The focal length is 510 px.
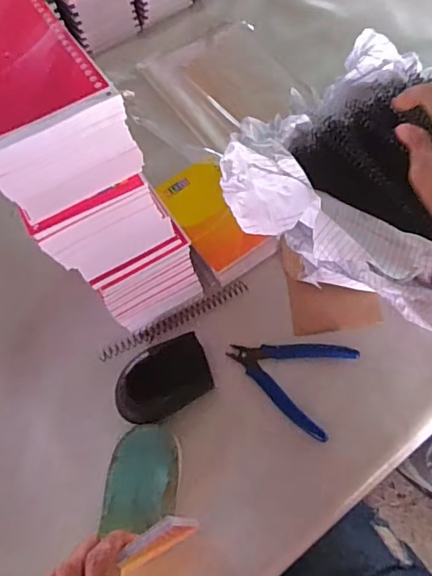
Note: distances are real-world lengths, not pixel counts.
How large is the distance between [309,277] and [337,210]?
7.2 centimetres

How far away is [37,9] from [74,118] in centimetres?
9.6

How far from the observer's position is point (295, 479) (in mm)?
445

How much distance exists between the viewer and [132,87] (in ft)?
2.203

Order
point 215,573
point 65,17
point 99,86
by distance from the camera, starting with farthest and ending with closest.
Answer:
point 65,17 → point 215,573 → point 99,86

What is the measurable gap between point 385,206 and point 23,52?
12.30 inches

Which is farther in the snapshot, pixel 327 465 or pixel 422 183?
pixel 327 465

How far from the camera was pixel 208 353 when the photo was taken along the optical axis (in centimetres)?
50.5

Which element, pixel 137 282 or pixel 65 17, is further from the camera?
pixel 65 17

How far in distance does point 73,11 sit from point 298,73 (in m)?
0.296

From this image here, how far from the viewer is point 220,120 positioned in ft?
2.121

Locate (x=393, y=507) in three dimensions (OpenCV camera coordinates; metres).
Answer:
(0.394, 0.477, 1.102)

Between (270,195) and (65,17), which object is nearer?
(270,195)

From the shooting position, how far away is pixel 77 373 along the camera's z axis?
1.721 feet

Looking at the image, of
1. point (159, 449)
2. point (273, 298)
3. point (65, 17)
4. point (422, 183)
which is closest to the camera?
point (422, 183)

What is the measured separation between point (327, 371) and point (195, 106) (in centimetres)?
38.4

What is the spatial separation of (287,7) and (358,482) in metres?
0.652

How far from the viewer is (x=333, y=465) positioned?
1.458ft

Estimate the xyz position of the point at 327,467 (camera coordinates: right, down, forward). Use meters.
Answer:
(0.100, 0.154, 0.444)

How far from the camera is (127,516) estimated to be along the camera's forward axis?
437 millimetres

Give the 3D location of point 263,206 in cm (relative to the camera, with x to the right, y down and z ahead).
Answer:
(4.9, -7.9, 48.3)

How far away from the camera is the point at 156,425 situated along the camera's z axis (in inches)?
18.82

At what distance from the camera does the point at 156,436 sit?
0.473 m
